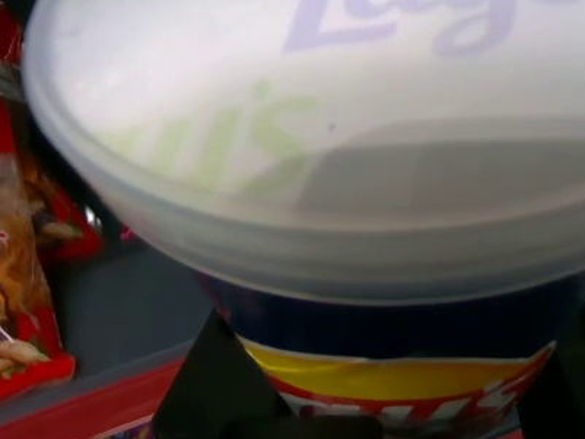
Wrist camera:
Give an estimate of the distance between pixel 35,257 and pixel 0,213. (in cm)
Answer: 5
Judge whether pixel 0,213 lies more than 60 centimetres away from the camera. Return a boolean.
Answer: false
How far apart, point to point, are pixel 50,199 and pixel 26,327? (in cm)
Answer: 16
What's the as-the-crow-flies distance from pixel 72,382 to pixel 155,257? (in cm)
Answer: 13
Camera-to-pixel 35,257 range? (in cm)
Answer: 46
Check whether pixel 72,382 lies at a greater depth than pixel 50,199. Return a boolean.
Answer: false
Camera-to-pixel 155,257 range? (in cm)
Answer: 48
